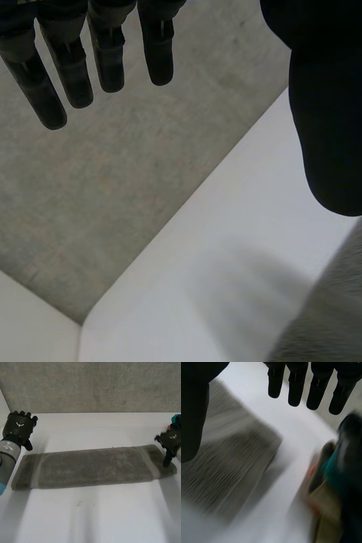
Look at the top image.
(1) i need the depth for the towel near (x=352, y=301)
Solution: I'd estimate 0.214 metres.
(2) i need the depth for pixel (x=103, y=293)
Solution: I'd estimate 0.616 metres.
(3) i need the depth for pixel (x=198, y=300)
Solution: I'd estimate 0.347 metres.
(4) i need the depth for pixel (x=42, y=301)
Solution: I'd estimate 0.567 metres.
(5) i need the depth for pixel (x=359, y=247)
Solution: I'd estimate 0.242 metres.
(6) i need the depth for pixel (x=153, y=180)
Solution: I'd estimate 0.620 metres.
